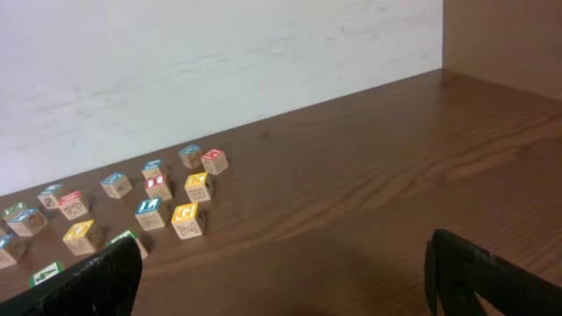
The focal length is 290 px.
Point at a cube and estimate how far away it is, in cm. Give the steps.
Position in the image: (151, 213)
Edge pixels: (148, 199), (155, 228)
Span in the image = sqrt((155 - 148)**2 + (228 - 199)**2) = 30 px
True span ~ 4.0 cm
Depth = focal length * true span / span in the image = 290 * 4.0 / 30 = 38.7 cm
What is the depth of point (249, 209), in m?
0.38
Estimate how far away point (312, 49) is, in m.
0.59
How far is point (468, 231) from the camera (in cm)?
28.4
